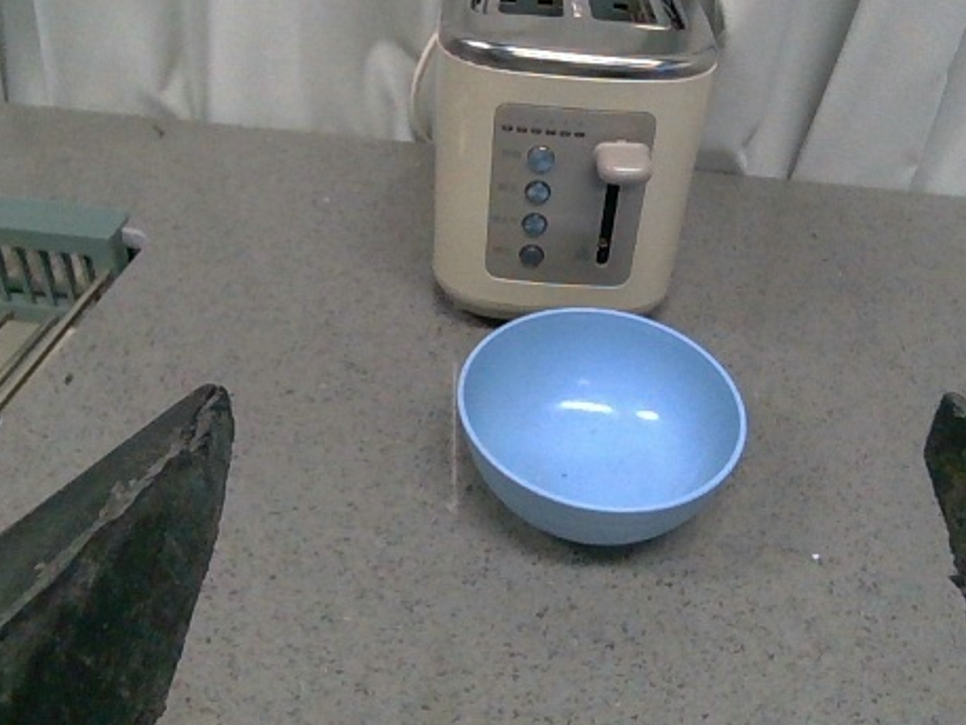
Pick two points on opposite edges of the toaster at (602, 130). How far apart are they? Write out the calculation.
Physical span ~ 14.3 cm
Edges: (435, 126), (699, 133)
Apparent span = sqrt((699 - 435)**2 + (133 - 126)**2) = 264 px
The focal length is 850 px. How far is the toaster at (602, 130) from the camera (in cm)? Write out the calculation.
Distance = focal length * physical span / apparent span = 850 * 14.3 / 264 = 46.0 cm
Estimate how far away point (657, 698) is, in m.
0.329
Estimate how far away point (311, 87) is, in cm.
72.2
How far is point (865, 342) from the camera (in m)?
0.537
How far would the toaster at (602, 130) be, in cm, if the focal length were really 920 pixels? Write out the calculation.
Distance = focal length * physical span / apparent span = 920 * 14.3 / 264 = 49.8 cm
